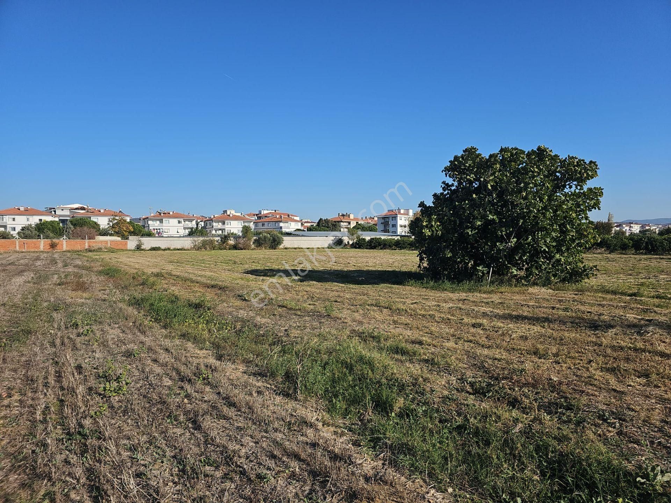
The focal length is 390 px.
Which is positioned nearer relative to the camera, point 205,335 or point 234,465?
point 234,465

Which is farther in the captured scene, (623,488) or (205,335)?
(205,335)

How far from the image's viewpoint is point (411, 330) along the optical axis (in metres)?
8.11

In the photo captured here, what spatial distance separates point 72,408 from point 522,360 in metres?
6.09

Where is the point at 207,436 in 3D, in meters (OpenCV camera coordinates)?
(-1.26, 1.82, 3.85)

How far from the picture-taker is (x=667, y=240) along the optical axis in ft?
119

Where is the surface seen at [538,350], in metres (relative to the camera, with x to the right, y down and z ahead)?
(3.37, 1.64, 6.49)

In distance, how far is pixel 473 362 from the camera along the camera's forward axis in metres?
6.00

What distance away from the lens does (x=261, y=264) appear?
91.7 ft

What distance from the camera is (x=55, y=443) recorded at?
369 cm

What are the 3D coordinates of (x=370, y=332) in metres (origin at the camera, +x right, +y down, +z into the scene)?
(0.71, 1.62, 7.84)

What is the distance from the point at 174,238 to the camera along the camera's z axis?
193 feet

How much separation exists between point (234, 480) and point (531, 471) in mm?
2468

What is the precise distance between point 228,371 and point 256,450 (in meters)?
2.27

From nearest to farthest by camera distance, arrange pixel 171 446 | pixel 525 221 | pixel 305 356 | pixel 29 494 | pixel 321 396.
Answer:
pixel 29 494, pixel 171 446, pixel 321 396, pixel 305 356, pixel 525 221

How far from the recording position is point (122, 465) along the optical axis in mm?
3363

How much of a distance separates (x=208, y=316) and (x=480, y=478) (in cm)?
749

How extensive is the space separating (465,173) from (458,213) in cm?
167

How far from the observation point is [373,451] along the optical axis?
3.65 meters

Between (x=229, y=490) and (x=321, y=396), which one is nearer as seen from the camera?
(x=229, y=490)

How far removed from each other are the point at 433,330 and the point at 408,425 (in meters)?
4.19

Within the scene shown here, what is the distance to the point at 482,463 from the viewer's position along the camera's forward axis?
11.2 ft

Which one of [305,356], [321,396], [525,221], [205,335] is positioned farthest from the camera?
[525,221]
